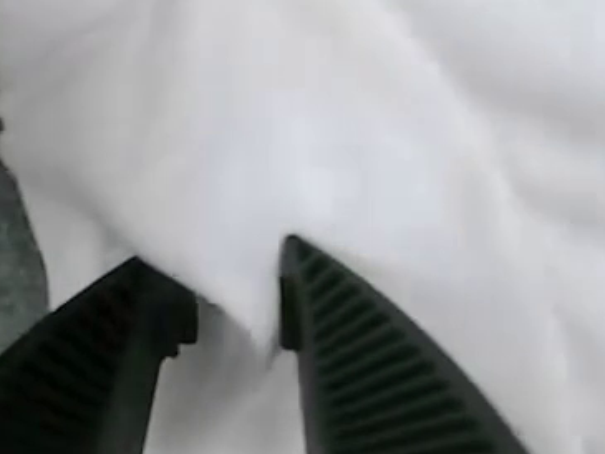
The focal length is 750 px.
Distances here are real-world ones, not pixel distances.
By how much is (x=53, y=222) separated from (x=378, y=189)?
5.2cm

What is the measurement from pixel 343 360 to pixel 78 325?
3.7cm

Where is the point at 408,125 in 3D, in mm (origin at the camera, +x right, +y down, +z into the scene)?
(16, -15, 115)

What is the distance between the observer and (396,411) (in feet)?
0.310

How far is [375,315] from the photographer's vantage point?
0.351 feet

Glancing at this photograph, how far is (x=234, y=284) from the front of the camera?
122 millimetres

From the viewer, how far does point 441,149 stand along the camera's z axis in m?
0.118

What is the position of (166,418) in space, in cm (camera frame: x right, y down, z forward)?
(-2.5, 3.5, 14.1)

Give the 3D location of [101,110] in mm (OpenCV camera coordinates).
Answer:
(-29, -17, 104)

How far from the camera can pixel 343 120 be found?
0.370 ft

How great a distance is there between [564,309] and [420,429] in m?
0.055

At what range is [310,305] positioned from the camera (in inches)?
4.33

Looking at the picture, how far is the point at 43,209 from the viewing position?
114mm

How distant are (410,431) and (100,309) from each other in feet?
0.154

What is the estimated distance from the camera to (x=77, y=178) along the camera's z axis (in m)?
0.110

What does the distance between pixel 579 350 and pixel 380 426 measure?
0.061 meters

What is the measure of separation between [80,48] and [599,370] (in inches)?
4.16

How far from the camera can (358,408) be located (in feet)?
0.312
